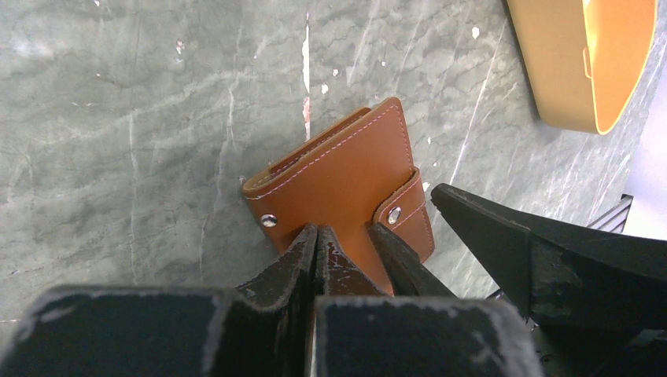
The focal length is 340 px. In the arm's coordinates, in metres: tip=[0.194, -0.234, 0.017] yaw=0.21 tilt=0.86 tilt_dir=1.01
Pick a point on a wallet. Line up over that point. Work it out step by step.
Wallet: pixel (344, 184)
Going straight down, the gripper lands at: (302, 221)
Gap right in the image: about 0.010 m
Gap up in the image: about 0.019 m
Image right, in the arm's axes = (cos(yaw), sin(yaw)) = (cos(0.21), sin(0.21)) = (0.978, 0.208)
Image up, in the arm's axes = (-sin(yaw), cos(yaw)) = (-0.208, 0.978)
Move = gap right * image right + gap up * image up = 0.010 * (0.978, 0.208) + 0.019 * (-0.208, 0.978) = (0.006, 0.021) m
New position = tip + move = (0.194, -0.234) + (0.006, 0.021) = (0.200, -0.213) m
Length of the move = sqrt(0.006^2 + 0.021^2) = 0.022 m
Lined up to begin with (within 0.02 m)? 0.022 >= 0.02, so no
